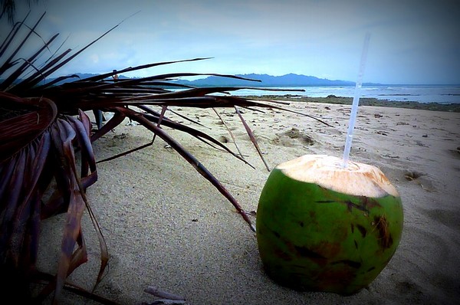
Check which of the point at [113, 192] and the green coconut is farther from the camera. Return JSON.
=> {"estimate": "point at [113, 192]"}
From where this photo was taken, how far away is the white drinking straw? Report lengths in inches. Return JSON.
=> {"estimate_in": 17.3}
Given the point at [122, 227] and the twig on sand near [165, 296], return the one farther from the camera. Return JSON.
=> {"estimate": "point at [122, 227]"}
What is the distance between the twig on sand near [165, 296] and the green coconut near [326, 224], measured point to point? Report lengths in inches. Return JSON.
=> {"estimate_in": 8.2}
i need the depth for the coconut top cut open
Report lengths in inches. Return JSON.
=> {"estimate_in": 16.7}
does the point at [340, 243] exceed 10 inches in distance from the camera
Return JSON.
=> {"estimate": true}
